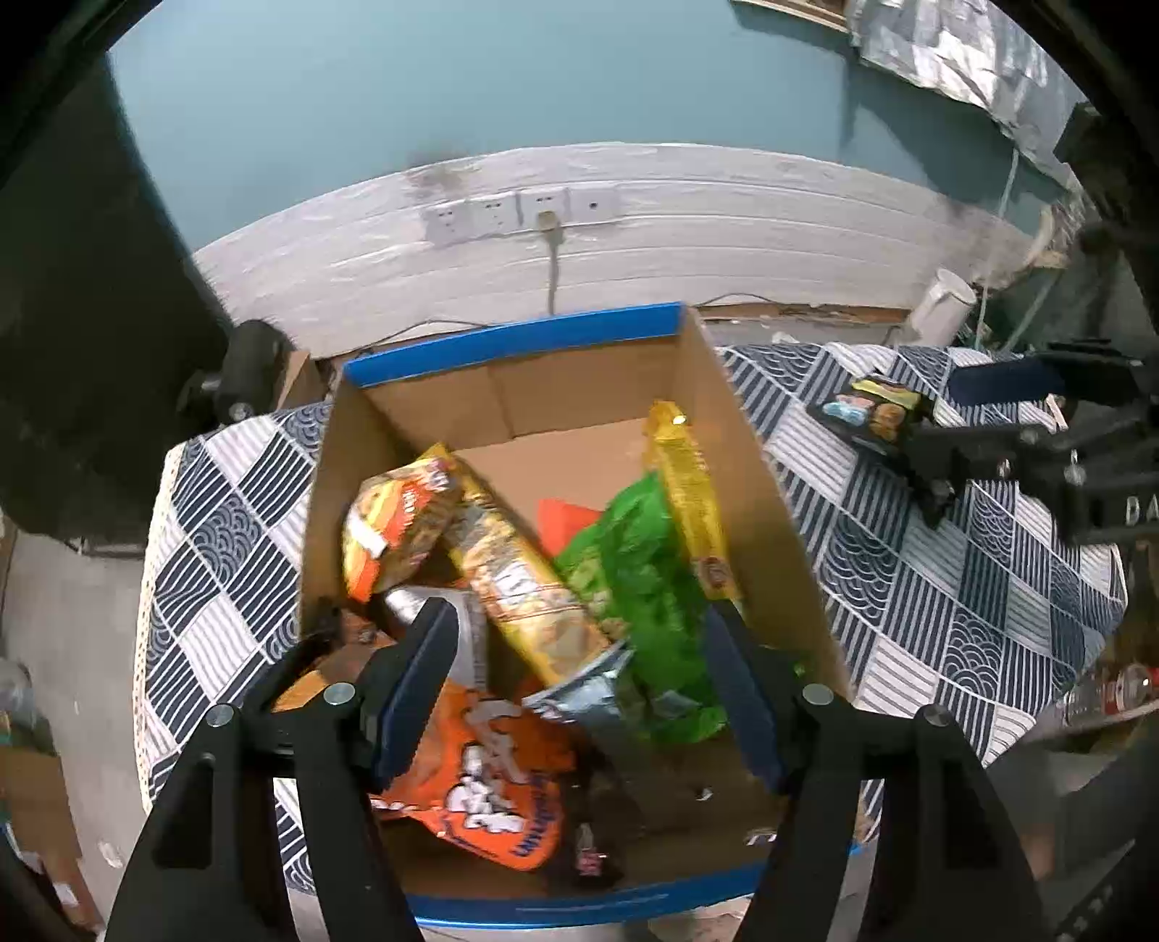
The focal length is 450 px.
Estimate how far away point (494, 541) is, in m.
0.253
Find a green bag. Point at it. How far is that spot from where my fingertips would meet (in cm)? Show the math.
Where the fingertips would meet: at (575, 604), depth ≈ 13.1 cm
Green bag: at (625, 567), depth ≈ 20.5 cm
Forward = object depth − fingertip depth = 20.5 − 13.1 = 7.4 cm
Right of the fingertips ≈ 2.3 cm
Down from the fingertips ≈ 0.2 cm
Total distance = √(forward² + right² + down²) = √(7.4² + 2.3² + 0.2²) = 7.8 cm
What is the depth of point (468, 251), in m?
0.724
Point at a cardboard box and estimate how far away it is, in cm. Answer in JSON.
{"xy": [545, 406], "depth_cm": 31.7}
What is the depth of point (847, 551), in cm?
28.2
